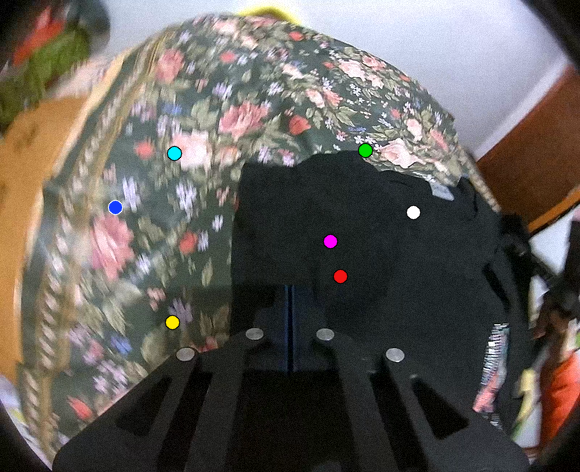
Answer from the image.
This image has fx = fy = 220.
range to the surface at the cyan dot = 208 mm
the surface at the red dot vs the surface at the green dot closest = the surface at the red dot
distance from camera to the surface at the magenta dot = 131 mm
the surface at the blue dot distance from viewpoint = 159 mm
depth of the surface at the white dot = 151 mm
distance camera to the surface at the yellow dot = 150 mm
